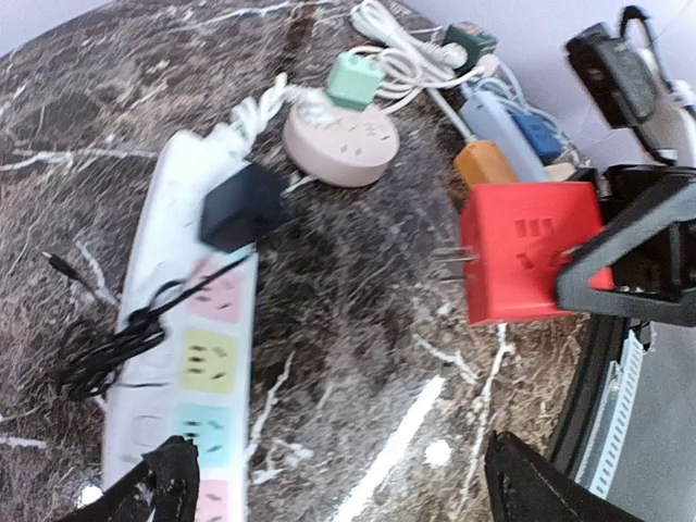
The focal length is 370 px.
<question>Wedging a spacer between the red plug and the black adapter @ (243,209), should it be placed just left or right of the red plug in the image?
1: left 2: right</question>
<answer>1</answer>
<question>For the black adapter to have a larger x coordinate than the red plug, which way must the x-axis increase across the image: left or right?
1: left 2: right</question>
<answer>1</answer>
